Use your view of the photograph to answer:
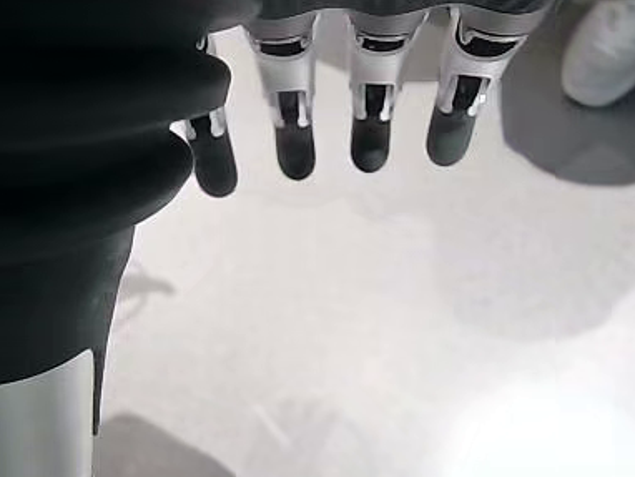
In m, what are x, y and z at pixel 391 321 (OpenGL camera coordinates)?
(0.082, -0.093, -0.561)

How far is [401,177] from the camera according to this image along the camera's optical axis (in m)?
0.61

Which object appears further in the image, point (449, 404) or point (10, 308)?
point (449, 404)

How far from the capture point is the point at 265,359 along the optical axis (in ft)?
1.84

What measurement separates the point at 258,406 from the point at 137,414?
131 millimetres

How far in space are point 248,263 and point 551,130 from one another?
1.290 ft

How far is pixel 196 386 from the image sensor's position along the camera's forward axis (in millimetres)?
560

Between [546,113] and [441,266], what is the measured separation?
0.759 ft

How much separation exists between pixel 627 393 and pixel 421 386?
21.0cm

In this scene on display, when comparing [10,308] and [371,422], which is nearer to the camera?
[10,308]

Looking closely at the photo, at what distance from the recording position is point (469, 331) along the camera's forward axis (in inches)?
21.63

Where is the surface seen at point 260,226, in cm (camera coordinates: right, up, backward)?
(-6.8, 1.3, -60.6)

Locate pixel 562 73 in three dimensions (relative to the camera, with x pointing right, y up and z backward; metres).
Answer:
(0.299, 0.200, -0.613)

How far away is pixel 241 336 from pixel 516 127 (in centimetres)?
40.8

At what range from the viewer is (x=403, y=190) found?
0.60 meters

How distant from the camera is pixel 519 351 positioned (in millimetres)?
538

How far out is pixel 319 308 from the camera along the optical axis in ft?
1.88

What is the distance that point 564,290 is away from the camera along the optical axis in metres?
0.55

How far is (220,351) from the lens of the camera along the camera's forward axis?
568 mm

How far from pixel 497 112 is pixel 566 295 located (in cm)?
23.3
